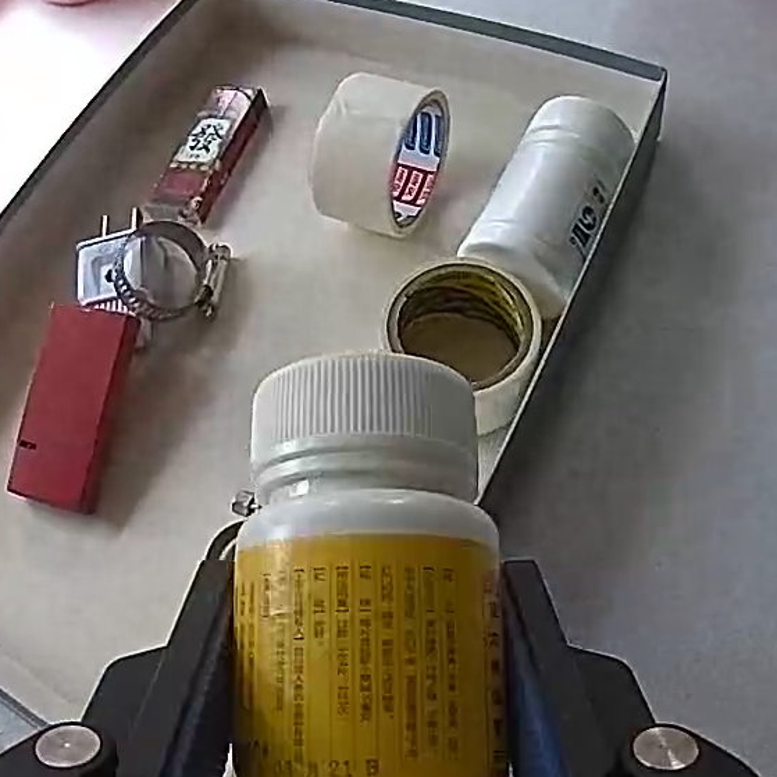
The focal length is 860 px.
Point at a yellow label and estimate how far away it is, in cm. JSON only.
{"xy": [367, 665], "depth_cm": 8.9}
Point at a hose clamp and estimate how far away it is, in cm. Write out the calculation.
Location: (157, 264)
Edges: (144, 320), (191, 226)
Size in the image = √((191 − 144)² + (320 − 226)²) = 105 px
Physical size ≈ 3.8 cm
Depth = focal length × physical size ÷ size in the image = 860 × 3.8 ÷ 105 = 31.1 cm
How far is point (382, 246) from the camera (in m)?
0.30
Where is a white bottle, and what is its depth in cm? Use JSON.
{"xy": [552, 193], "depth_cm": 25.8}
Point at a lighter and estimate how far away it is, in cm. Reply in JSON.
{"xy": [209, 143], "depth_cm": 32.7}
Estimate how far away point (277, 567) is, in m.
0.10
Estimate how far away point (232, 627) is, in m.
0.10
